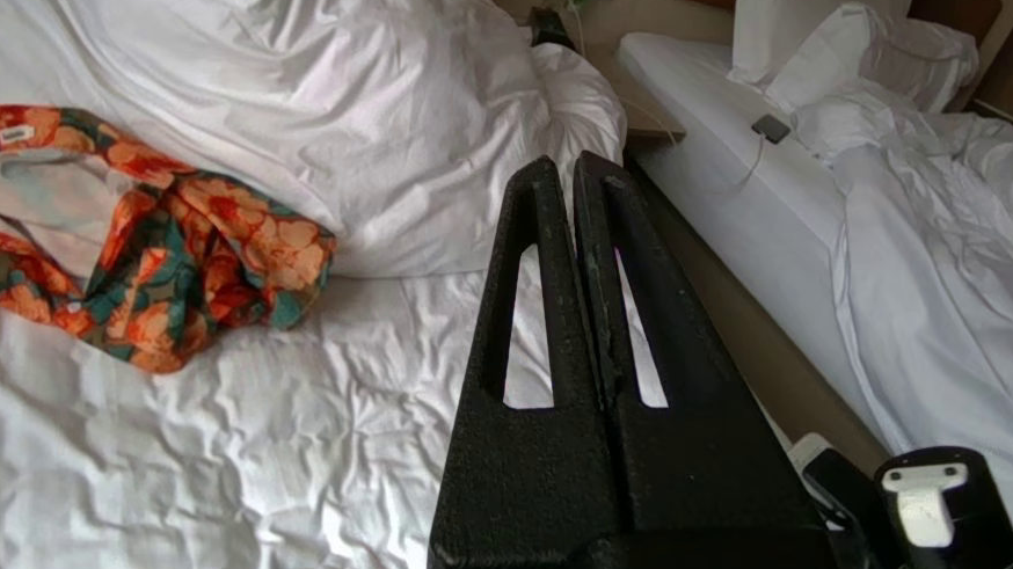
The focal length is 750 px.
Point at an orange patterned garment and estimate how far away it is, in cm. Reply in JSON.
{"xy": [125, 247], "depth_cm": 73.6}
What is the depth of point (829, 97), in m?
1.77
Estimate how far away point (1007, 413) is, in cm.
122.0
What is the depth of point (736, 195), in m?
1.73
